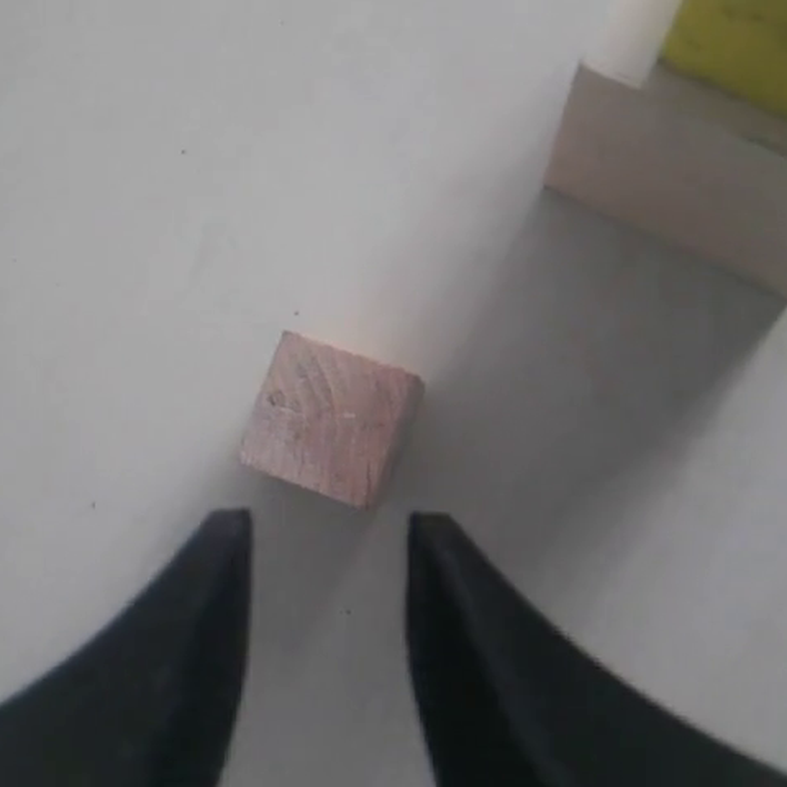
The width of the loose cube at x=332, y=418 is 0.040 metres.
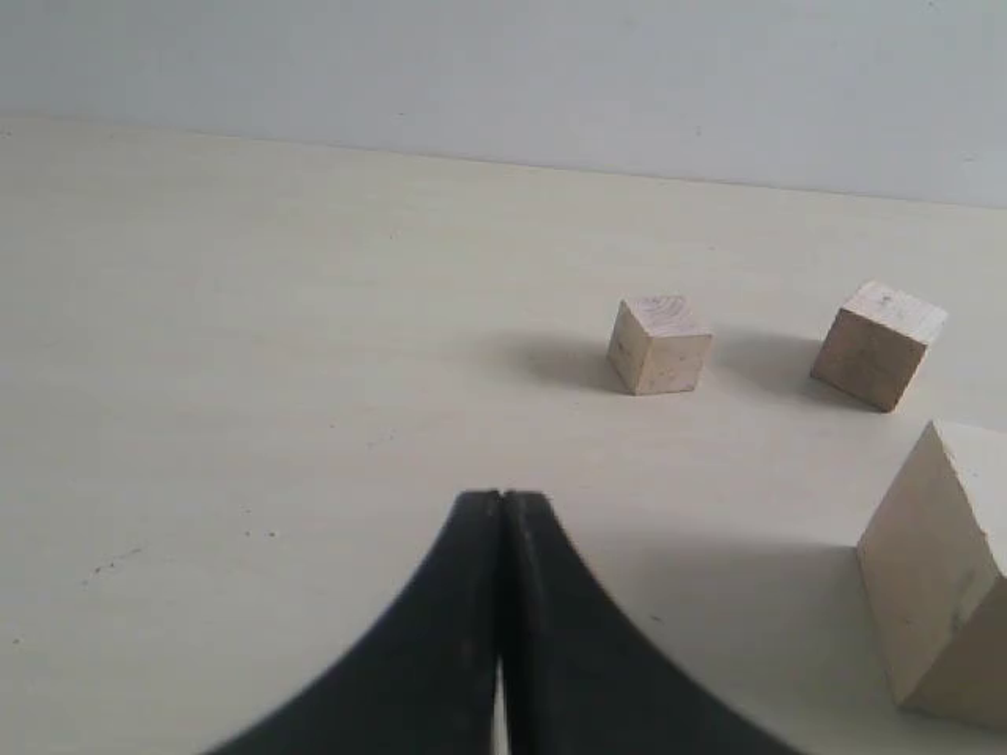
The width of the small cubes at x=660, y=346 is 0.057 metres.
